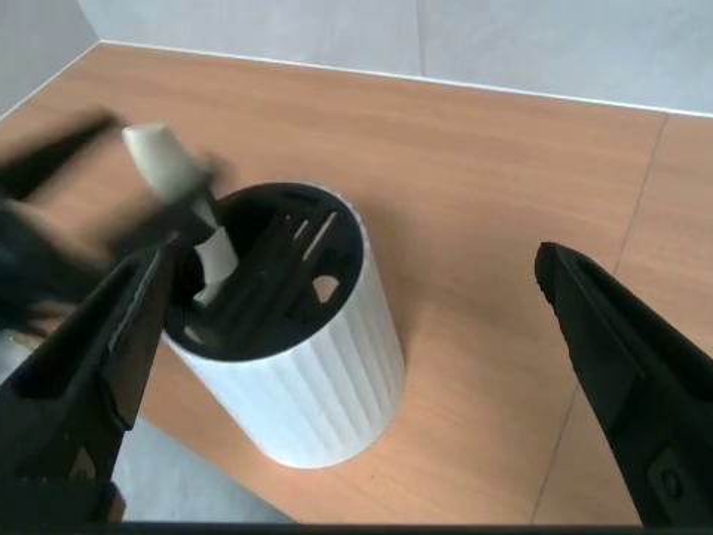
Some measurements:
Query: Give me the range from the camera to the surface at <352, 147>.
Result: Approximately 72.2 centimetres.
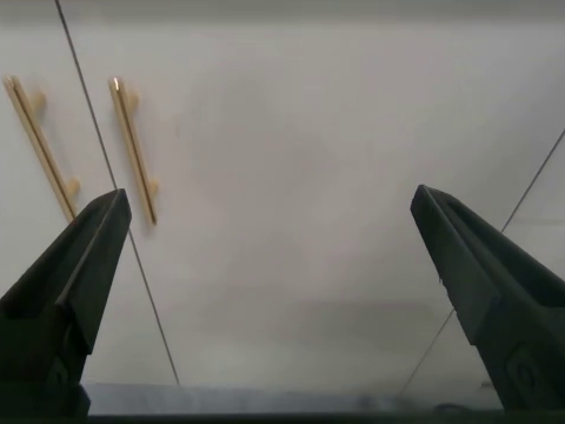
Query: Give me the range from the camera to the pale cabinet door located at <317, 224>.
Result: Approximately 40.0 centimetres.
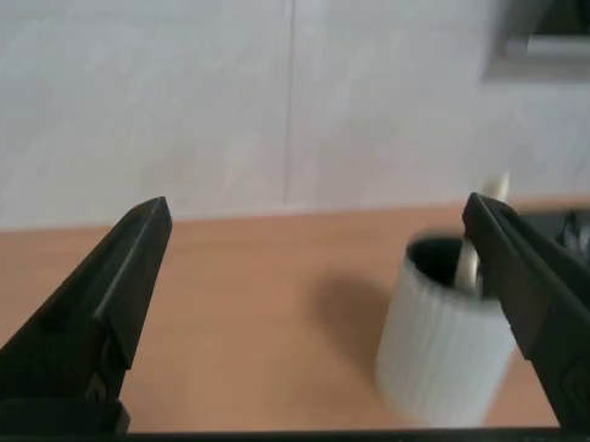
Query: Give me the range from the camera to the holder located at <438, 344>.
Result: Approximately 42.2 centimetres.
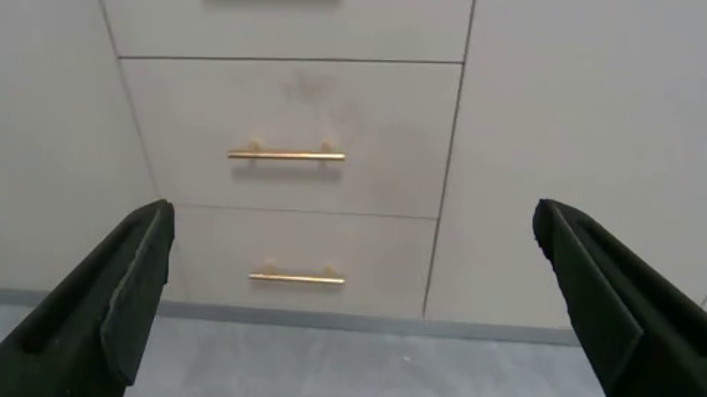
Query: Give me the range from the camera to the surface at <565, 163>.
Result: Approximately 64.9 centimetres.
